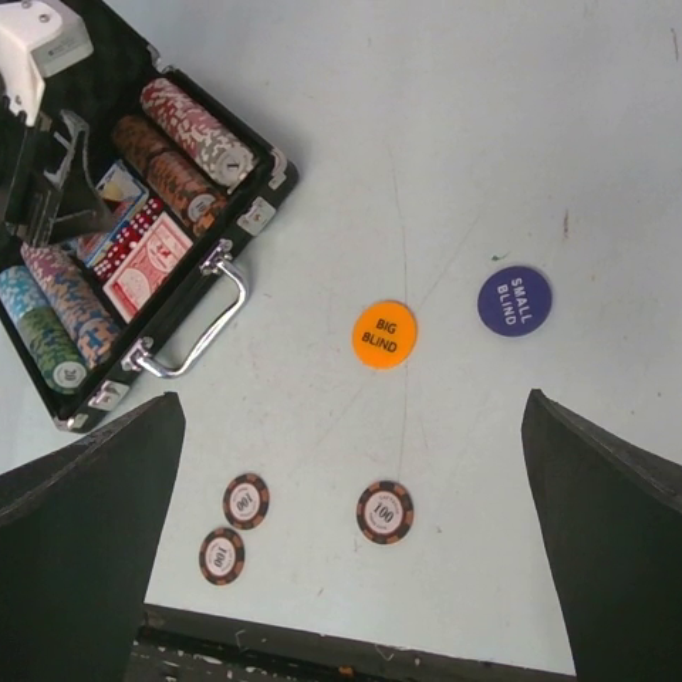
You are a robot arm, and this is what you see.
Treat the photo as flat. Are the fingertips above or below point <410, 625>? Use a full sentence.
In the photo, the fingertips are above point <410, 625>.

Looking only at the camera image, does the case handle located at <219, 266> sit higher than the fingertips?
Yep.

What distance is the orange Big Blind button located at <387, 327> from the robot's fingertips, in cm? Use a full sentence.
The orange Big Blind button located at <387, 327> lies roughly 29.0 cm from the fingertips.

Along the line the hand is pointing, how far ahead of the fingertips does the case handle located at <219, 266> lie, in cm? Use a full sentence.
Projected onto the approach axis, the distance from the fingertips to the case handle located at <219, 266> comes to 27.5 cm.

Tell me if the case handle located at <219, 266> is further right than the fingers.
Nope.

